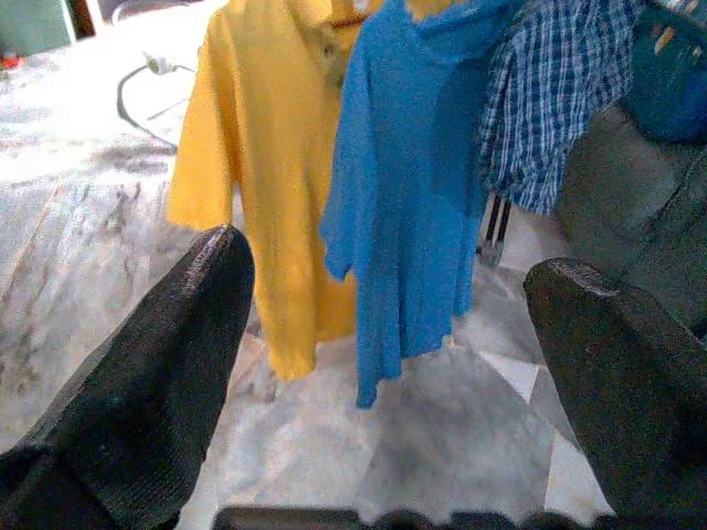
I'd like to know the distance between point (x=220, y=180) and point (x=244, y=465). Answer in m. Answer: about 0.545 m
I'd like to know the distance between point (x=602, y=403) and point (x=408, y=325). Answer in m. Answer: about 0.724 m
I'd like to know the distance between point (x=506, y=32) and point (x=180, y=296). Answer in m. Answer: about 0.500 m
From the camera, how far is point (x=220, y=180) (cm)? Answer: about 47.6 cm
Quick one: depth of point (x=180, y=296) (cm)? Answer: about 7.3 cm
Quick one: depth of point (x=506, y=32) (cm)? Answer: about 46.6 cm
